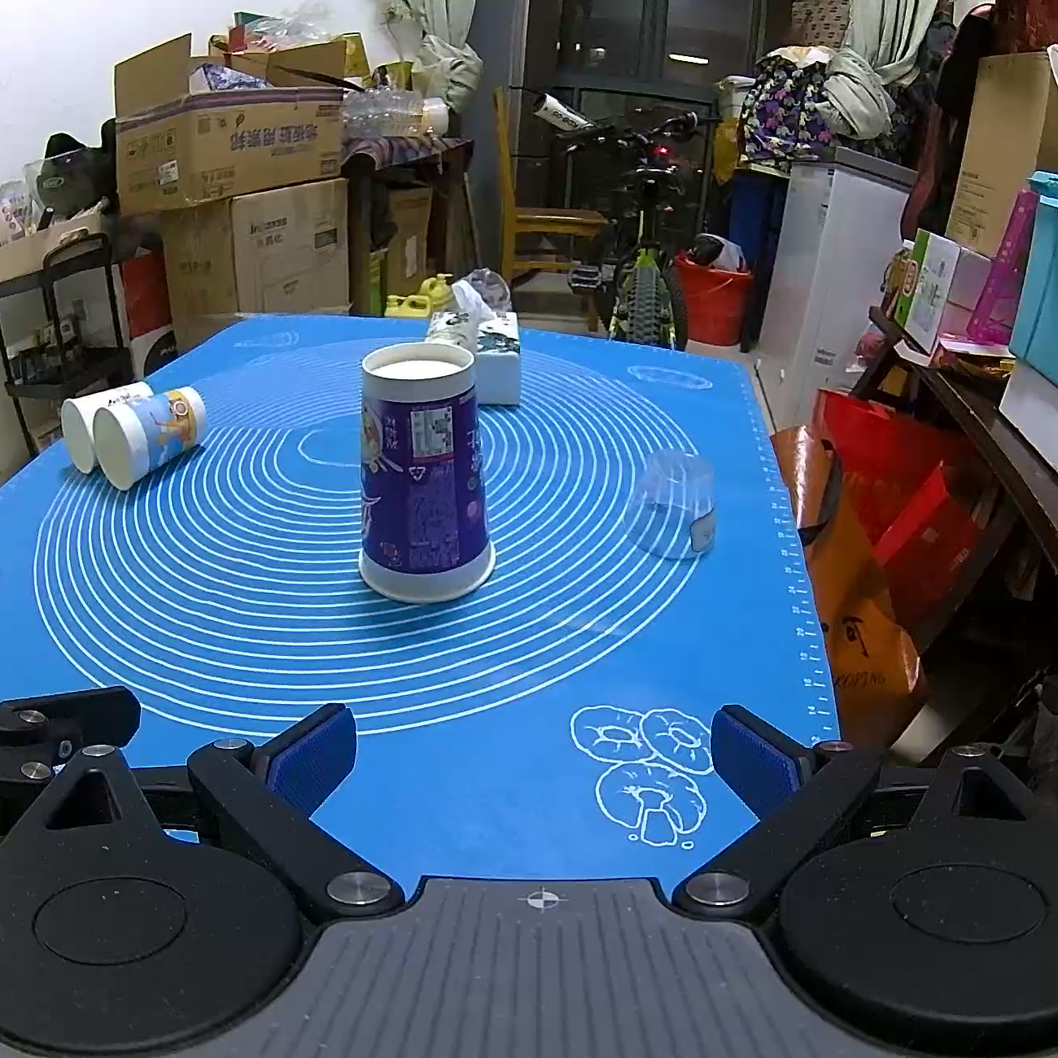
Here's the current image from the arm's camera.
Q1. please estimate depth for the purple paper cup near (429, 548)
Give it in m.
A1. 0.308 m

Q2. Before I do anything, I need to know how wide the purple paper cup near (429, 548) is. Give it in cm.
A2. 6.0 cm

